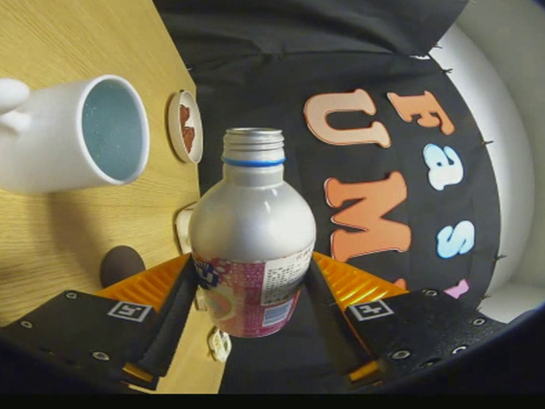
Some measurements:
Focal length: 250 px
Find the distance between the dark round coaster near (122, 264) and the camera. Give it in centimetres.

24.8 cm

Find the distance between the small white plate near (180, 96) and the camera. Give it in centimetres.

48.7 cm

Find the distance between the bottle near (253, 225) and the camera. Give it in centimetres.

10.1 cm

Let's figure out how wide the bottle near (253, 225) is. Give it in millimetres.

58 mm

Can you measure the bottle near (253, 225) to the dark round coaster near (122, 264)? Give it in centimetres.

22.9 cm

